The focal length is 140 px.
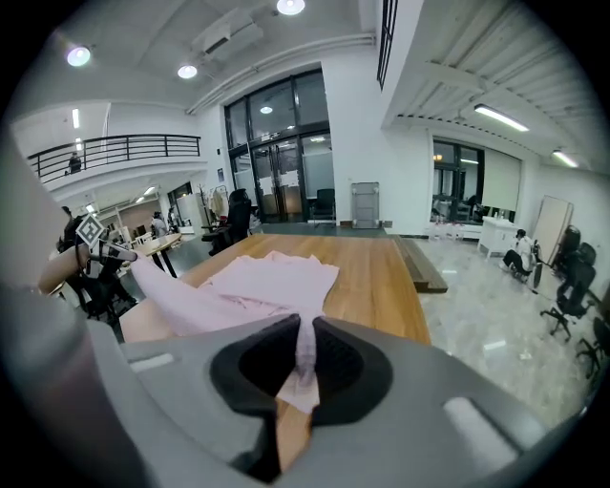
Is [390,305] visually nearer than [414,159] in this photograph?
Yes

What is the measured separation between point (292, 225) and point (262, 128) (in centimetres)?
326.0

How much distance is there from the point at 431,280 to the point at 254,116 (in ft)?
20.070

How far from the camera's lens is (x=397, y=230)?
10.742ft

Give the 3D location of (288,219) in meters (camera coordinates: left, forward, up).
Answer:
(0.526, 4.613, 0.806)

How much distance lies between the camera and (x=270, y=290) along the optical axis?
452 mm

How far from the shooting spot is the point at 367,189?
10.333 ft

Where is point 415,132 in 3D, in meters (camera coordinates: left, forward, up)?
(-2.508, 2.284, 2.547)

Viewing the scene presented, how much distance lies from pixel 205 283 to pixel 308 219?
13.098ft

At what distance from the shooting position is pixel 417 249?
8.192 ft

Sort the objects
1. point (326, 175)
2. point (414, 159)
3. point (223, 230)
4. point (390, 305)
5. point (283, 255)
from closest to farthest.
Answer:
point (390, 305) → point (283, 255) → point (223, 230) → point (414, 159) → point (326, 175)

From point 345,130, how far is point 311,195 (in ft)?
6.362

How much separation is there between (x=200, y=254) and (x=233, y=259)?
121.13 inches

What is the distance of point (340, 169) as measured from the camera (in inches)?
127.99

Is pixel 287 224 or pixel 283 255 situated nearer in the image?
pixel 283 255

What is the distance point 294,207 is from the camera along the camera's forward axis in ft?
14.426

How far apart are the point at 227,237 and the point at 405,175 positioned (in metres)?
3.780

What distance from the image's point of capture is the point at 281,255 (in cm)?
69.1

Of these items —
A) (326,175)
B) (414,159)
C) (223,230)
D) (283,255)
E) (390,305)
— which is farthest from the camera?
(326,175)

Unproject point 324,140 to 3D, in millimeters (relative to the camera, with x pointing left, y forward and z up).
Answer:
(-513, 3395, 2791)

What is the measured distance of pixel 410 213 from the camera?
3034 mm

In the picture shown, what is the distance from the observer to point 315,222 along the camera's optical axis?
13.866ft

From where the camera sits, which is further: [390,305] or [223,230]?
[223,230]
